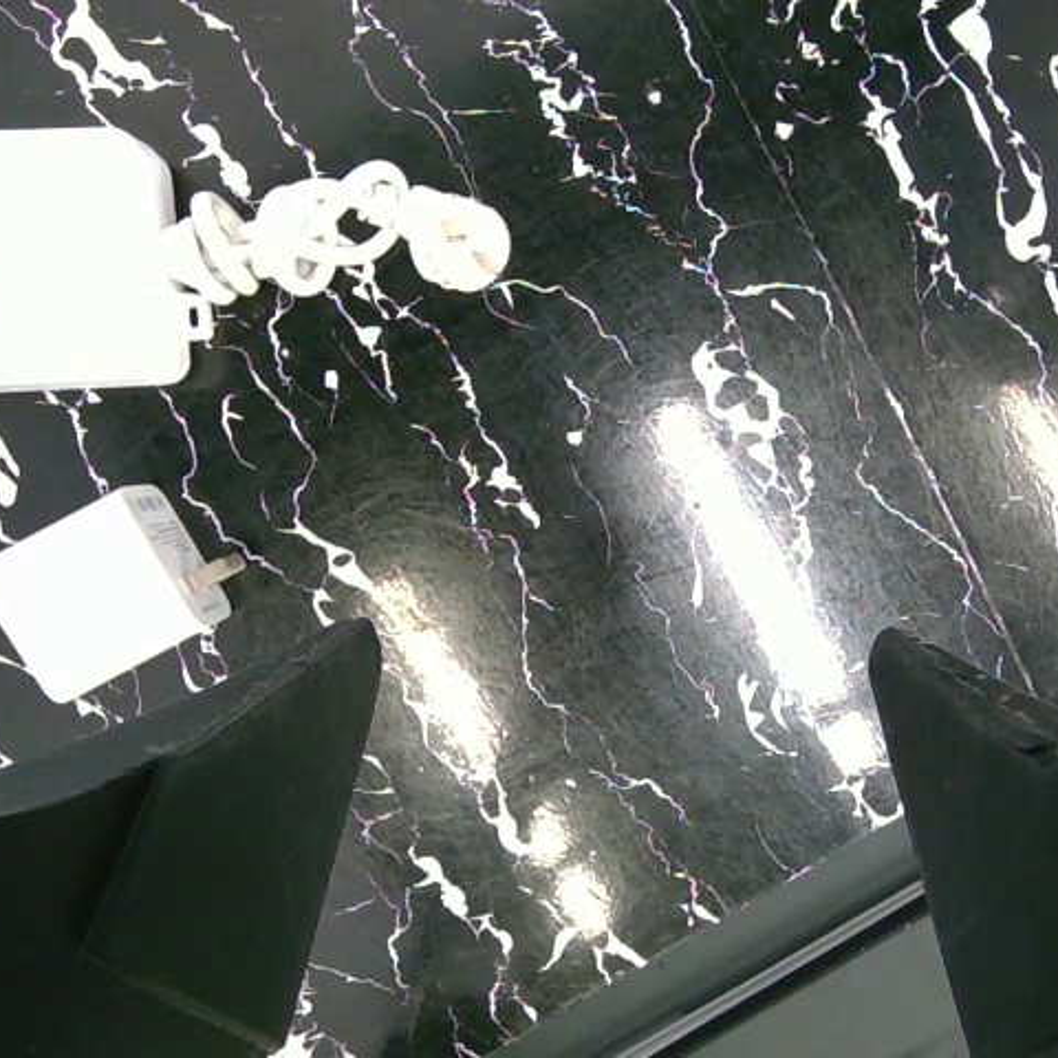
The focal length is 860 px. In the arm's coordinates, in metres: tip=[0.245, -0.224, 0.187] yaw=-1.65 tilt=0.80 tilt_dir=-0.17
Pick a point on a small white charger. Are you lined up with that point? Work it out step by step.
Small white charger: pixel (113, 585)
Where the gripper would land, going straight down: (585, 553)
Gap right in the image ≈ -0.157 m
Gap up in the image ≈ -0.008 m
Image right, in the arm's axes = (cos(yaw), sin(yaw)) = (cos(-1.65), sin(-1.65)) = (-0.079, -0.997)
Image up, in the arm's axes = (-sin(yaw), cos(yaw)) = (0.997, -0.079)
Move = gap right × image right + gap up × image up = -0.157 × (-0.079, -0.997) + (-0.008) × (0.997, -0.079) = (0.004, 0.157) m
Goal = tip + move = (0.245, -0.224) + (0.004, 0.157) = (0.249, -0.067) m
Distance to move = √(0.004² + 0.157²) = 0.157 m
Lined up (within 0.02 m)? 0.157 ≥ 0.02, so no
